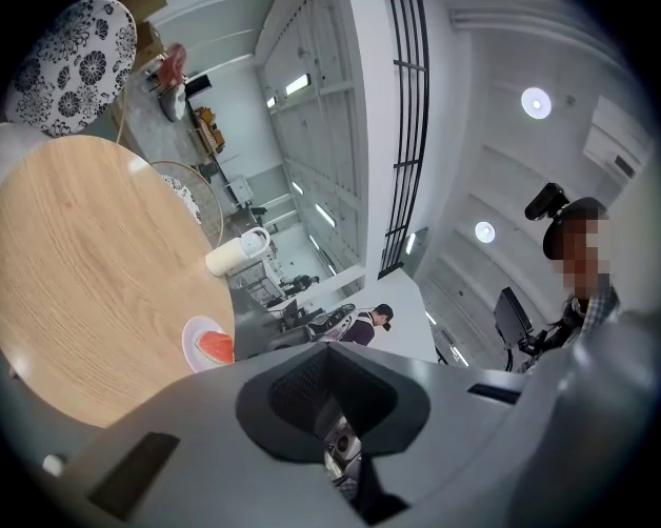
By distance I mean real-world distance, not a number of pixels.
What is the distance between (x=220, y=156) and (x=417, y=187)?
19.411ft

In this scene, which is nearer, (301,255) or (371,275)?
(371,275)

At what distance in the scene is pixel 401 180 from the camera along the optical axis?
2.42 meters

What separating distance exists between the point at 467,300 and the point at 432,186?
11.464ft

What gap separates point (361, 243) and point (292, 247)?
8.826ft

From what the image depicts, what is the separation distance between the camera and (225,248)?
41.9 cm

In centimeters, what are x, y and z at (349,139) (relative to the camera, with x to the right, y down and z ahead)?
(31.6, -198.8, 214.4)

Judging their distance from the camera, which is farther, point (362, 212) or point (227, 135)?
point (227, 135)

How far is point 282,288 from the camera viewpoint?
304.1 cm

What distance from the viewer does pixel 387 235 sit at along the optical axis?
328.0cm

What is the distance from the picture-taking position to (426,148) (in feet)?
6.80

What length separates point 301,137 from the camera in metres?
3.43

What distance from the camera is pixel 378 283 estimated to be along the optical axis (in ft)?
12.64

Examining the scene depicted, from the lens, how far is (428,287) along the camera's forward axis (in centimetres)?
537.5

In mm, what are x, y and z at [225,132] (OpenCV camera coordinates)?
(-3326, -4246, 3629)

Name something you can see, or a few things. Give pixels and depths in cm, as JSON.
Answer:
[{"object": "slice", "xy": [216, 346], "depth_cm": 25.0}]

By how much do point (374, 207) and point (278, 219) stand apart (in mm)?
3983

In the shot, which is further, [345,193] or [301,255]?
[301,255]
